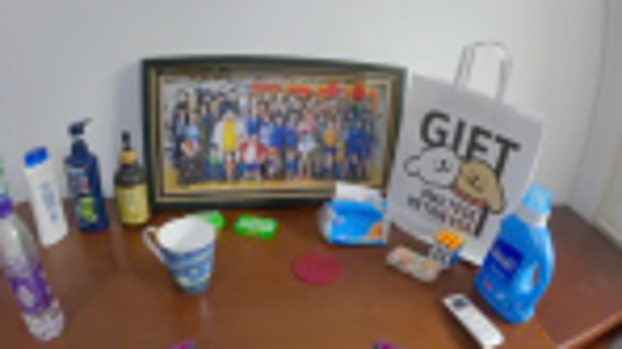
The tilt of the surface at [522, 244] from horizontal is 89 degrees.
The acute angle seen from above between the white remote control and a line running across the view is 69 degrees.
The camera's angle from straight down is 66 degrees.
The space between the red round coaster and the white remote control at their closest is 19.6 centimetres.
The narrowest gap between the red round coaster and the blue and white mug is 15.4 centimetres.
